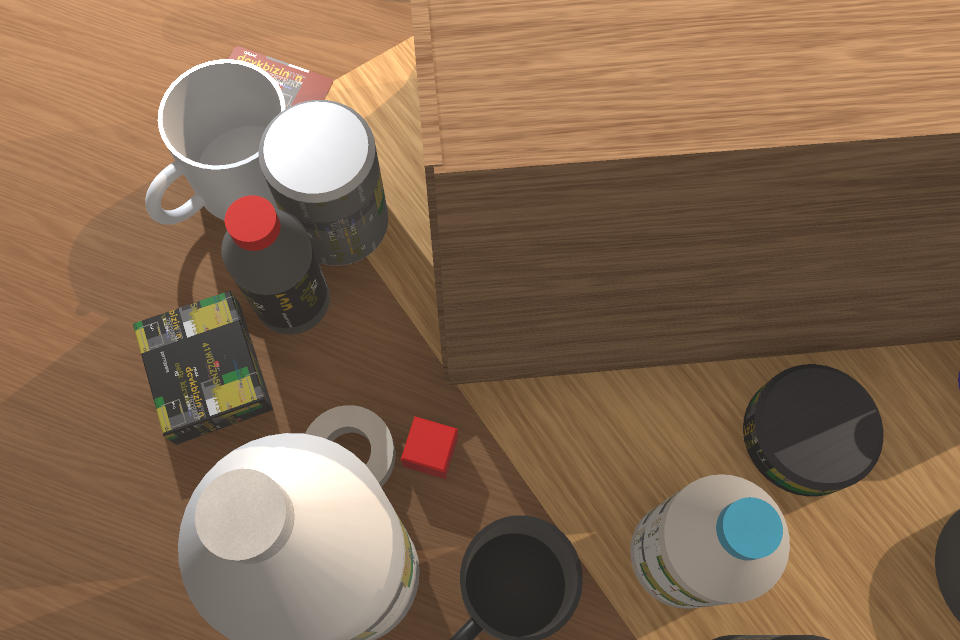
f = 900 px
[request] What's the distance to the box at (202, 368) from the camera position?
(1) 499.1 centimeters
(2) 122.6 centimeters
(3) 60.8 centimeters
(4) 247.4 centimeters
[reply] 3
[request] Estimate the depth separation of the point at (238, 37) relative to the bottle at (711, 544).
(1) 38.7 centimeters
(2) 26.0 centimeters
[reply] 2
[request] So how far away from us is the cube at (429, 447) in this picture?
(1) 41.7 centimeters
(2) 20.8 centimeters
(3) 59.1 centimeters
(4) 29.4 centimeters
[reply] 3
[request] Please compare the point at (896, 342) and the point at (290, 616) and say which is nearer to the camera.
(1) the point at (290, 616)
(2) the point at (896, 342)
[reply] 1
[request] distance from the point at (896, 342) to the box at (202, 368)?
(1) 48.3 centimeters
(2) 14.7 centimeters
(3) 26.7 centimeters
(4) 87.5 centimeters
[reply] 1
